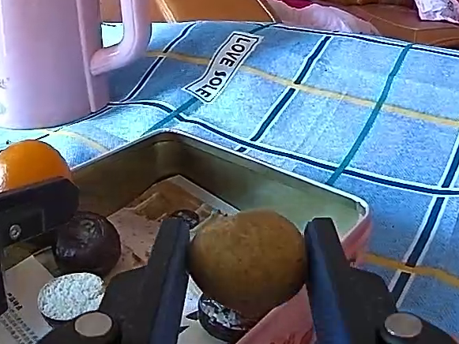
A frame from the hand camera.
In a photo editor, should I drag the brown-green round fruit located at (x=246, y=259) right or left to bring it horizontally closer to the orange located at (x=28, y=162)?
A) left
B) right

A

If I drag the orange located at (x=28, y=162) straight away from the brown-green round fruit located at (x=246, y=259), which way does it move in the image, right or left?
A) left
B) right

A

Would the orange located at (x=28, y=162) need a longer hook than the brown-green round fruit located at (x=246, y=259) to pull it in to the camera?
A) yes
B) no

A

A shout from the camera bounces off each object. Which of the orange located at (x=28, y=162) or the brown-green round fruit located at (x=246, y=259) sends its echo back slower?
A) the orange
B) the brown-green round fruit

A

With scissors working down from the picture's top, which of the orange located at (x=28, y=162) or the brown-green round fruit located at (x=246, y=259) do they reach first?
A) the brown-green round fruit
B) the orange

B

